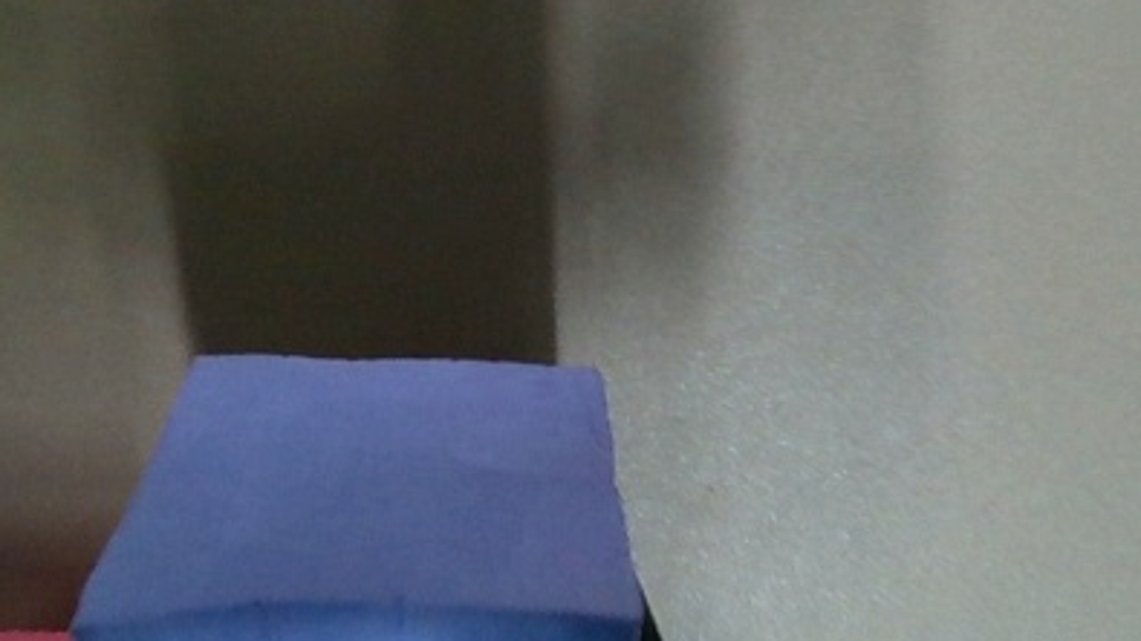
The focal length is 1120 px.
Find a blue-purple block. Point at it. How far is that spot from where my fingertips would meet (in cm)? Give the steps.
Where the fingertips would meet: at (386, 607), depth ≈ 16.4 cm
Blue-purple block: at (359, 616), depth ≈ 11.5 cm
Forward = object depth − fingertip depth = 11.5 − 16.4 = -4.9 cm
Right of the fingertips ≈ 0.0 cm
Down from the fingertips ≈ -1.7 cm
Straight-line distance = √(forward² + right² + down²) = √((-4.9)² + 0.0² + (-1.7)²) = 5.2 cm
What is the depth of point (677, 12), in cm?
19.7
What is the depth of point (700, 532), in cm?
21.3
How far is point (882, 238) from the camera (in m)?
0.200
